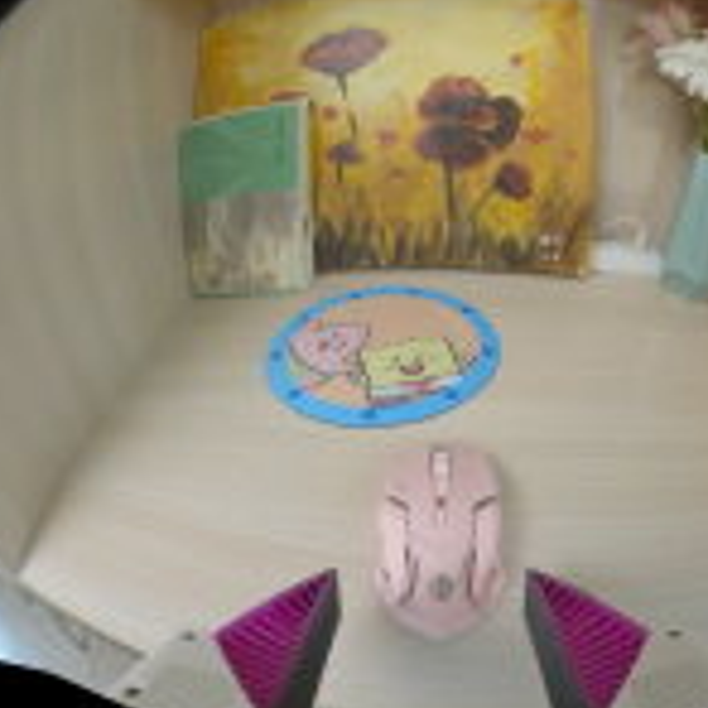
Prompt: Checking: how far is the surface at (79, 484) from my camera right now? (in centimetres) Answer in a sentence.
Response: Looking through the camera, the surface at (79, 484) is about 30.0 cm away.

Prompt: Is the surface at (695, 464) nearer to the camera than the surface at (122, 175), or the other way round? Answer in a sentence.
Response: Comparing the surface at (122, 175) with the surface at (695, 464), the nearer to the camera is the surface at (695, 464).

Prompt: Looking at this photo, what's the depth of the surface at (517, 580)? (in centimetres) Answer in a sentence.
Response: The z-distance from the camera to the surface at (517, 580) is 19.3 cm.

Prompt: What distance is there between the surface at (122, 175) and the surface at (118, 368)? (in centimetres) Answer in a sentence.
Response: The surface at (122, 175) and the surface at (118, 368) are 21.3 cm apart.

